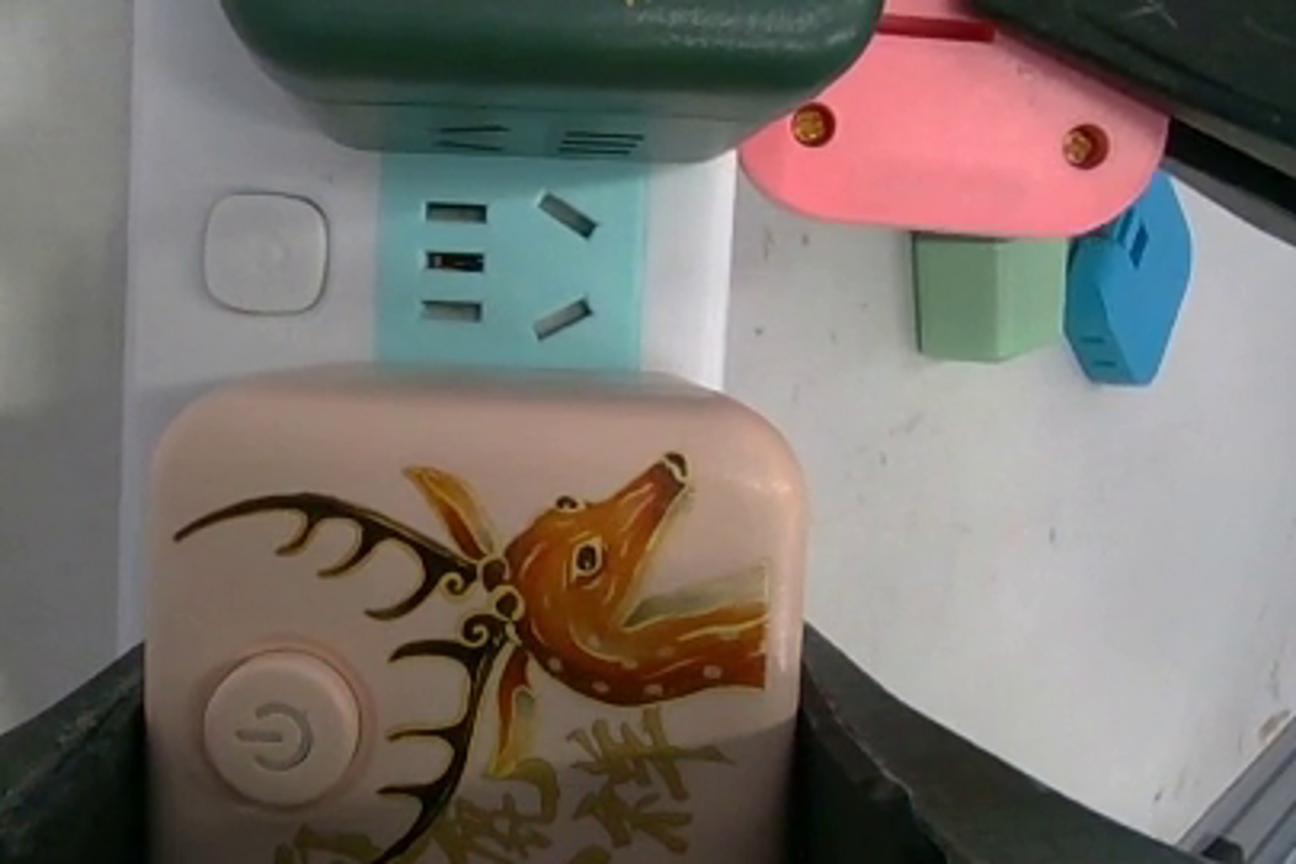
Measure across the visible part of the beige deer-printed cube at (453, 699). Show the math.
True size ≈ 5.4 cm
Opposite edges: (145, 689), (794, 712)
Size in pixels = sqrt((794 - 145)^2 + (712 - 689)^2) = 649 px
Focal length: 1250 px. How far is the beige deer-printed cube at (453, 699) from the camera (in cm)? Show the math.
Depth = focal length * true size / size in pixels = 1250 * 5.4 / 649 = 10.4 cm
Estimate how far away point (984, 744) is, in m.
0.383
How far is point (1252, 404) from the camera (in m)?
0.547
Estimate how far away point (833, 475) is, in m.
0.310
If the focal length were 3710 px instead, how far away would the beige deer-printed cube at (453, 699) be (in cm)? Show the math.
Depth = focal length * true size / size in pixels = 3710 * 5.4 / 649 = 30.9 cm
